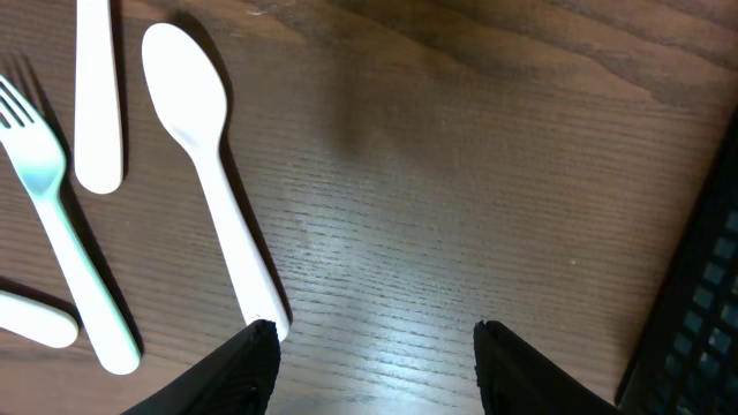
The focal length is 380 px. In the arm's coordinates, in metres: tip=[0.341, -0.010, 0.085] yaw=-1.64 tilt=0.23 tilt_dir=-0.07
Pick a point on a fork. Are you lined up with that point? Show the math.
Fork: pixel (29, 140)
Where the gripper would land: (370, 232)
Error right in the picture ≈ -0.161 m
Error up in the picture ≈ 0.044 m
Picture right, in the arm's axes = (cos(yaw), sin(yaw)) = (cos(-1.64), sin(-1.64)) = (-0.069, -0.998)
Picture up, in the arm's axes = (-sin(yaw), cos(yaw)) = (0.998, -0.069)
Move = error right × picture right + error up × picture up = -0.161 × (-0.069, -0.998) + 0.044 × (0.998, -0.069) = (0.055, 0.158) m
Goal = tip + move = (0.341, -0.010) + (0.055, 0.158) = (0.396, 0.148) m
Length of the move = √(0.055² + 0.158²) = 0.167 m
Lined up (within 0.02 m)? 0.167 ≥ 0.02, so no
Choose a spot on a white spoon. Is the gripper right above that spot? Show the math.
White spoon: pixel (31, 318)
Where the gripper would land: (370, 232)
Error right in the picture ≈ -0.181 m
Error up in the picture ≈ -0.051 m
Picture right, in the arm's axes = (cos(yaw), sin(yaw)) = (cos(-1.64), sin(-1.64)) = (-0.069, -0.998)
Picture up, in the arm's axes = (-sin(yaw), cos(yaw)) = (0.998, -0.069)
Move = error right × picture right + error up × picture up = -0.181 × (-0.069, -0.998) + (-0.051) × (0.998, -0.069) = (-0.038, 0.184) m
Goal = tip + move = (0.341, -0.010) + (-0.038, 0.184) = (0.303, 0.174) m
Length of the move = √((-0.038)² + 0.184²) = 0.188 m
Lined up (within 0.02 m)? 0.188 ≥ 0.02, so no
